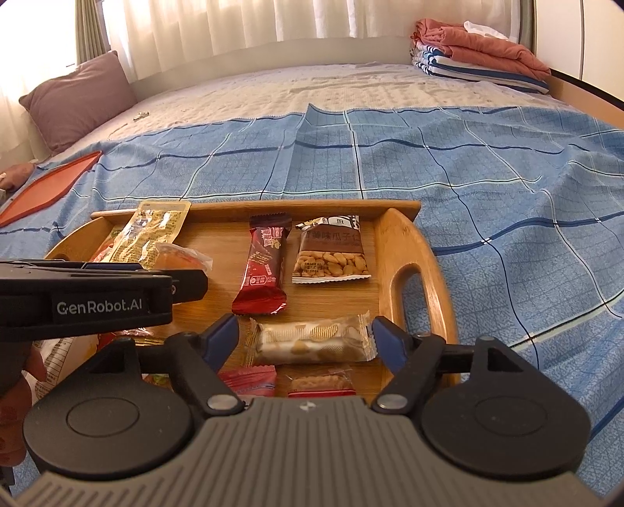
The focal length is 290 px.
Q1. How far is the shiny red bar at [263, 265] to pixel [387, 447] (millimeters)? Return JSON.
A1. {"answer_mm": 169}

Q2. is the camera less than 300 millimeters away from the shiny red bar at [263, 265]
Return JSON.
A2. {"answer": true}

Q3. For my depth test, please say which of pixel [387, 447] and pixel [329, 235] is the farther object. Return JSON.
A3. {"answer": "pixel [329, 235]"}

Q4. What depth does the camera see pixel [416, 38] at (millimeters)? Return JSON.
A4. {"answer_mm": 1053}

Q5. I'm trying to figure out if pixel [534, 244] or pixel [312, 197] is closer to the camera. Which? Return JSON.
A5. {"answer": "pixel [534, 244]"}

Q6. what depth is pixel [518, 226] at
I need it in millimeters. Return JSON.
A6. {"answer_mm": 214}

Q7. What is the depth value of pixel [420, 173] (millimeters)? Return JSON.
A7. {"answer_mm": 324}

